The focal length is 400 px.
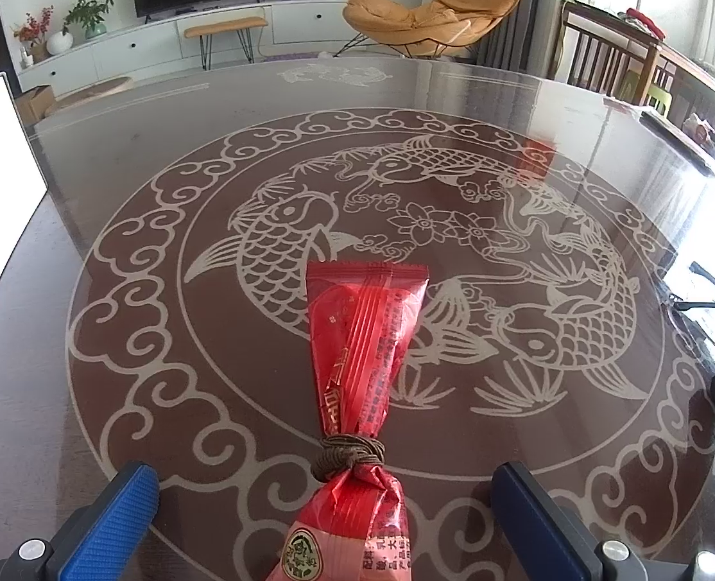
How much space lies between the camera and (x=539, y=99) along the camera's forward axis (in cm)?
39.4

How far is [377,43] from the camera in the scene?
5.392ft

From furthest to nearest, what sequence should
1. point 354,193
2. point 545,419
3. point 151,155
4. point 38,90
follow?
point 38,90
point 151,155
point 354,193
point 545,419

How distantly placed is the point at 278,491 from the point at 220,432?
27 mm

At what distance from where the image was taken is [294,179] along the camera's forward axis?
0.704 ft

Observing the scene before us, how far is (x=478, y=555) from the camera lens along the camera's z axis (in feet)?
0.302

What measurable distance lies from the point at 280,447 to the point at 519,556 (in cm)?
7.8

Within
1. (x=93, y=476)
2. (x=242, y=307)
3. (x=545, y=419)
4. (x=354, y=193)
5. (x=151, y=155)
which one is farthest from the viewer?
(x=151, y=155)

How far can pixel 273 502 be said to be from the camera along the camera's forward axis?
100mm

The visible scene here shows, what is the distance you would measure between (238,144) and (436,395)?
20.7cm

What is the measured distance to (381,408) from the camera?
100mm

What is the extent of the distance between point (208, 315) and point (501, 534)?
0.129m

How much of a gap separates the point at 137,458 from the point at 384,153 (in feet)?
0.705

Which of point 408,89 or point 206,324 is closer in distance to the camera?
point 206,324

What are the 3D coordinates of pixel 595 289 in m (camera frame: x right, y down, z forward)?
(0.120, -0.005, 0.173)

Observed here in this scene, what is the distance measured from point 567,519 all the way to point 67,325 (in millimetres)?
192

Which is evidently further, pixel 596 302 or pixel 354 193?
pixel 354 193

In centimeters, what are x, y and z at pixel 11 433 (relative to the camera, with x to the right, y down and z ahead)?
(-13.2, 4.9, 10.1)

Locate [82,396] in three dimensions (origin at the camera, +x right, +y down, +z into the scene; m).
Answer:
(-0.101, 0.036, 0.116)

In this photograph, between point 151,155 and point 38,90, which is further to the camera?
point 38,90

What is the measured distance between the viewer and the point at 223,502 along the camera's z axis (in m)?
0.098

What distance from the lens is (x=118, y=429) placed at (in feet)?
0.359

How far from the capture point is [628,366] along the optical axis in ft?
0.469
